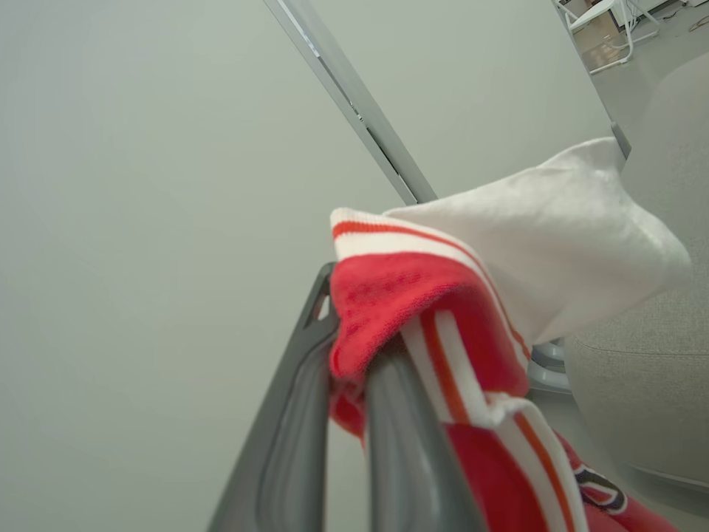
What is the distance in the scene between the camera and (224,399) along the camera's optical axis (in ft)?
1.587

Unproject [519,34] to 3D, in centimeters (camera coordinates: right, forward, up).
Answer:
(46.8, 100.4, 65.7)

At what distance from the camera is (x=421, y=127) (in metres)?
0.758

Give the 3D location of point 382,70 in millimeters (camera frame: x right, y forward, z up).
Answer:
(56, 716, 396)

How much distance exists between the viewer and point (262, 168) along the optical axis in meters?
0.552

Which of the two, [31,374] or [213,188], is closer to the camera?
[31,374]

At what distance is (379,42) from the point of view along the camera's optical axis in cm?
71.9

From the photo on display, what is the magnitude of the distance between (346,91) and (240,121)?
0.231 meters

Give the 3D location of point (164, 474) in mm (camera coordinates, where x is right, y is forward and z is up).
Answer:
(-235, 432, -259)

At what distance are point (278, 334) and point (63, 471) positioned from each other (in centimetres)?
29.3

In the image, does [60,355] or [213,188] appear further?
[213,188]

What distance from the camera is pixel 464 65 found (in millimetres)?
855

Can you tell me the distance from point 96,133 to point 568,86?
1279 mm

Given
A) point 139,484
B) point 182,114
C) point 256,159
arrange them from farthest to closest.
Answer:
point 256,159
point 182,114
point 139,484

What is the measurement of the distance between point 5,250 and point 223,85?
360 millimetres

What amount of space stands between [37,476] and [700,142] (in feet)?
3.583

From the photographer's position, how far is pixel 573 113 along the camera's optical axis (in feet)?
3.687

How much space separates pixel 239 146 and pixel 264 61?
0.165 meters

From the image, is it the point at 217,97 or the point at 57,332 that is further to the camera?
the point at 217,97

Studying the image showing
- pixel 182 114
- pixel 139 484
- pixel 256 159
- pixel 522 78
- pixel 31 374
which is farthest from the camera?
pixel 522 78

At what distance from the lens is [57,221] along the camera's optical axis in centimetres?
39.3

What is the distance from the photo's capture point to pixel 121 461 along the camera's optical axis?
0.407 m

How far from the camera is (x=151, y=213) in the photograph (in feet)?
1.490
